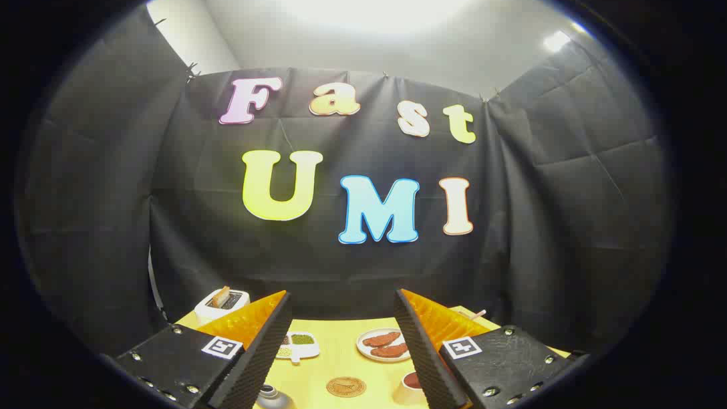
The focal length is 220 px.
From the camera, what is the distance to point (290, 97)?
85.2 centimetres

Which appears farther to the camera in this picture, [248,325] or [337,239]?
[337,239]

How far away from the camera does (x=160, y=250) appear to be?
62.1cm

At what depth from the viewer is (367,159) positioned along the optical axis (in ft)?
2.92

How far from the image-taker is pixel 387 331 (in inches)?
24.72

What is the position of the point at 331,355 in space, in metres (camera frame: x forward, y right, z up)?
(0.489, -0.083, -0.504)

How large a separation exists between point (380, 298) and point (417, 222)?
39.7 cm

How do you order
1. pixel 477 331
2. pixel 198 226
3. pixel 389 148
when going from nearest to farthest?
pixel 477 331
pixel 198 226
pixel 389 148

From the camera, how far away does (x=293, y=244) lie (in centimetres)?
77.7

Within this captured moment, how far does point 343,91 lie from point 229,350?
1.11 m

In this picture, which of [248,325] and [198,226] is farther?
[198,226]

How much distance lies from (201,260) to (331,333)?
599 mm

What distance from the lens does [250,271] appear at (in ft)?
2.37

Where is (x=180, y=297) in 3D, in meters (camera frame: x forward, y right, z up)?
(0.623, -0.795, -0.475)

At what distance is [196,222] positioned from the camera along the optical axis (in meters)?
0.69

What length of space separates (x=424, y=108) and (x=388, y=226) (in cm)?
71.7

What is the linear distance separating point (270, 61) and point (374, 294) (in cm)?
171.2

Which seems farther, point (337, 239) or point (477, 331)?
point (337, 239)

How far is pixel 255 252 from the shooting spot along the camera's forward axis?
29.06 inches

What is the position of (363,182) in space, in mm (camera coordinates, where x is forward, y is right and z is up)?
(870, 2, 102)

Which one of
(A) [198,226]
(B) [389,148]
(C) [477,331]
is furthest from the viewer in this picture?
(B) [389,148]

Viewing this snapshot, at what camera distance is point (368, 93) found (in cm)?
94.7

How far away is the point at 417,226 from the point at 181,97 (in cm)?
140.9
